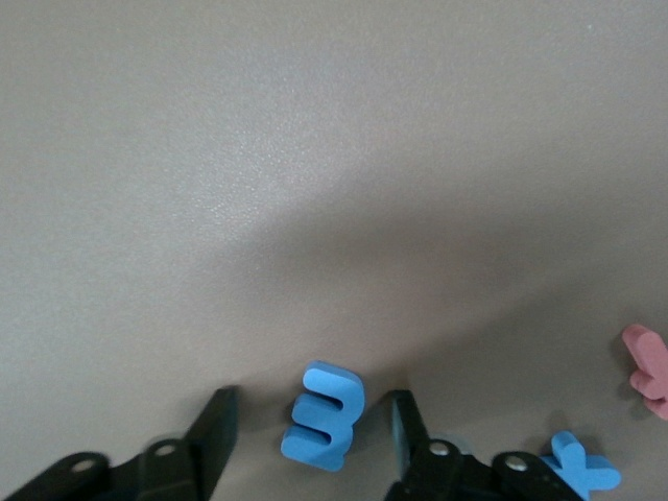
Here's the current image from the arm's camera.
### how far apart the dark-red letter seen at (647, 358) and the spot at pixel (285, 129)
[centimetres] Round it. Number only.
15

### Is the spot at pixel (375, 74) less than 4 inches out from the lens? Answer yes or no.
No

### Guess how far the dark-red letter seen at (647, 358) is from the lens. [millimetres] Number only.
139

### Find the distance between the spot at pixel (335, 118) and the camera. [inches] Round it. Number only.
5

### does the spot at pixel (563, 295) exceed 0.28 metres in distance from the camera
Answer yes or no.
No

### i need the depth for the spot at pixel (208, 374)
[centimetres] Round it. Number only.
15

